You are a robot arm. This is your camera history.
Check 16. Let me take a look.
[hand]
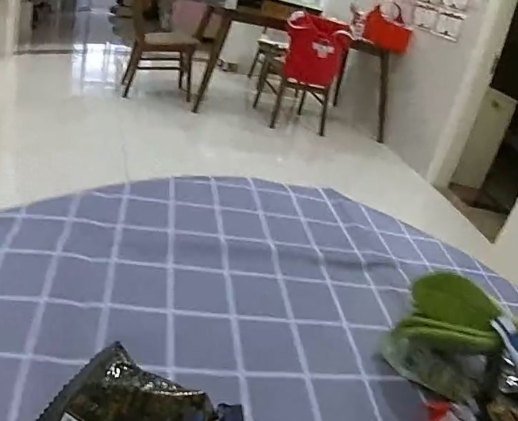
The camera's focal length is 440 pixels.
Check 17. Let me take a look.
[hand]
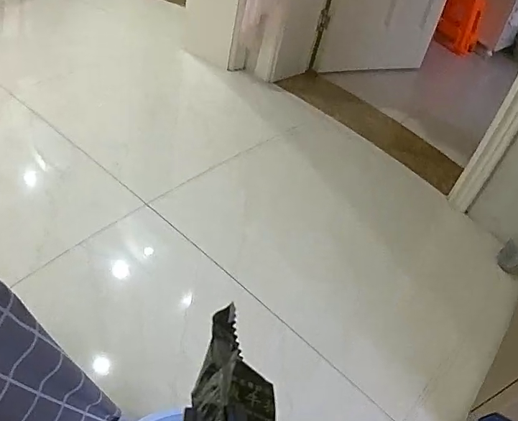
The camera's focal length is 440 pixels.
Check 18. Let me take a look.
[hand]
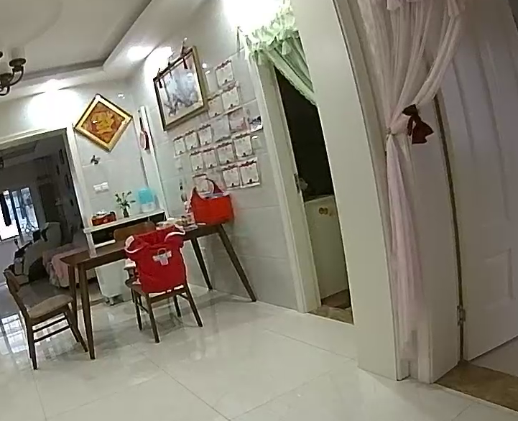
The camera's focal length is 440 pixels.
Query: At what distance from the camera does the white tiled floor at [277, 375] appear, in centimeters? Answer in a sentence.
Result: The camera sees the white tiled floor at [277, 375] at a depth of 218.1 cm.
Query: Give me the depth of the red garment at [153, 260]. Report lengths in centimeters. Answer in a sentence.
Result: The red garment at [153, 260] is at a depth of 298.6 cm.
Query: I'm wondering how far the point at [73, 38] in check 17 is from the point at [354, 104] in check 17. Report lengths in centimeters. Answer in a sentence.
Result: Going straight from the point at [354, 104] in check 17 to the point at [73, 38] in check 17 covers 122.7 cm.
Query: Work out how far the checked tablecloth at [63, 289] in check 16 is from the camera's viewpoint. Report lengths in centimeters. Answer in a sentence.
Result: Seen from the camera, the checked tablecloth at [63, 289] in check 16 lies at a depth of 22.0 cm.
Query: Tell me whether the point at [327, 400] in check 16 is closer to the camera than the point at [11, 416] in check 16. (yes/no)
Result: no
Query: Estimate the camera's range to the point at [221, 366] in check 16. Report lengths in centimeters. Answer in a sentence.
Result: Looking through the camera, the point at [221, 366] in check 16 is about 20.2 cm away.
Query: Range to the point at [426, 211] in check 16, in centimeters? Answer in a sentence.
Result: The image puts the point at [426, 211] in check 16 at a depth of 234.7 cm.
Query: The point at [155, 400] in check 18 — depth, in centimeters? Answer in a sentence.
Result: The camera sees the point at [155, 400] in check 18 at a depth of 208.6 cm.
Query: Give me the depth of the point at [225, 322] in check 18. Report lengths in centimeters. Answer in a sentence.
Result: The depth of the point at [225, 322] in check 18 is 315.0 cm.
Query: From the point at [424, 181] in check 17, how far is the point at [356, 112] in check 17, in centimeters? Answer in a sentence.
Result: As the crow flies, the point at [424, 181] in check 17 to the point at [356, 112] in check 17 is 39.5 cm.
